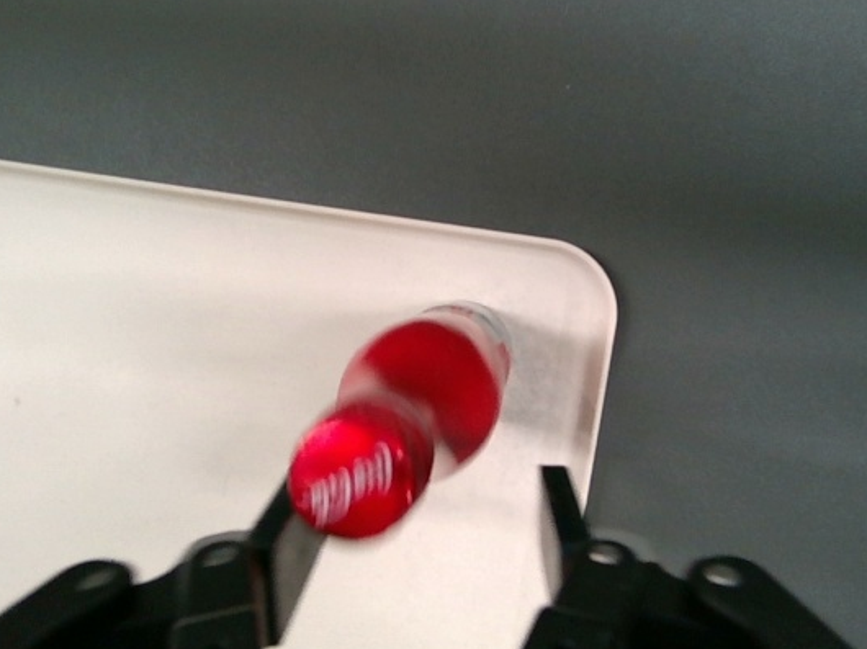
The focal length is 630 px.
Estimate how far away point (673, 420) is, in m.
0.305
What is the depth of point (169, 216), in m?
0.329
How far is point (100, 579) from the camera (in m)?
0.099
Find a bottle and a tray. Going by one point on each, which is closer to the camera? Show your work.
Bottle: pixel (378, 458), depth ≈ 12.1 cm
Tray: pixel (143, 340), depth ≈ 33.3 cm
Comparison: 12.1 < 33.3
Closer to the camera: bottle
